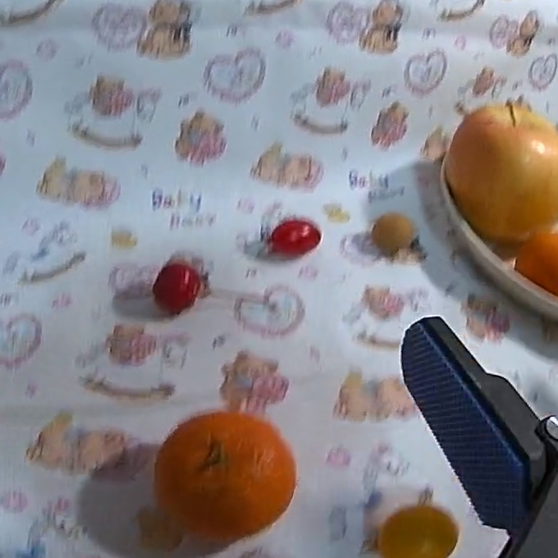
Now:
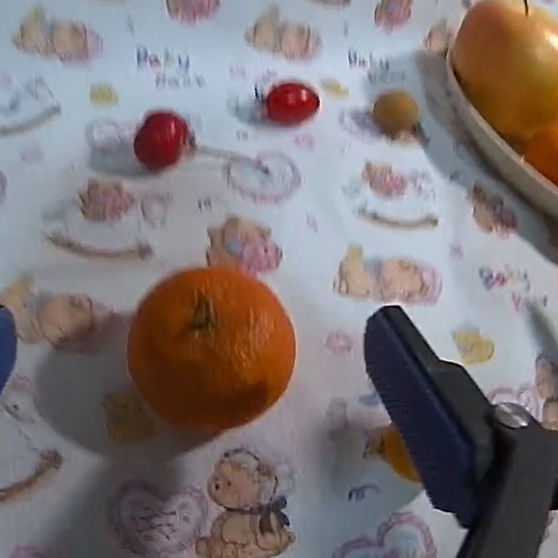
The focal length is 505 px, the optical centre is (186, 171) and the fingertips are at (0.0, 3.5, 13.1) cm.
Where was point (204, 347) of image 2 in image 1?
[217, 480]
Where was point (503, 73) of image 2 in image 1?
[492, 186]
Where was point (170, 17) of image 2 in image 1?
[180, 160]
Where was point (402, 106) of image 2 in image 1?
[399, 227]
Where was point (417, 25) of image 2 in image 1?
[413, 138]
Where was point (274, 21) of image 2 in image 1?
[277, 155]
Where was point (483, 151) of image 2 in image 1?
[477, 262]
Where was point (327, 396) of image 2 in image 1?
[328, 505]
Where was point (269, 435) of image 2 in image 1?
[278, 539]
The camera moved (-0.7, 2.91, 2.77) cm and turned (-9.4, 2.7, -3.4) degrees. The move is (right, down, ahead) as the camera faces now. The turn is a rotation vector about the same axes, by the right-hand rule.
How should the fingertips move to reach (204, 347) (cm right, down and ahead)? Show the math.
Match in image 1: (217, 480)
Lens distortion: too large to triangulate
Depth by eye ~ 12.7 cm
Right of the camera ~ 0.5 cm
Down from the camera ~ 4.6 cm
From the fingertips = (right, down, depth) - fingertips = (0.5, 4.6, 12.7) - (0.0, 3.5, 13.1) = (0.5, 1.1, -0.4) cm
Between the fingers? maybe
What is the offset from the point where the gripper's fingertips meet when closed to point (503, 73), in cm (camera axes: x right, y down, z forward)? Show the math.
Match in image 1: (492, 186)
Lens distortion: too large to triangulate
Depth by eye ~ 22.3 cm
Right of the camera ~ 16.6 cm
Down from the camera ~ -5.1 cm
From the fingertips = (right, down, depth) - fingertips = (16.6, -5.1, 22.3) - (0.0, 3.5, 13.1) = (16.6, -8.6, 9.2) cm
Between the fingers? no
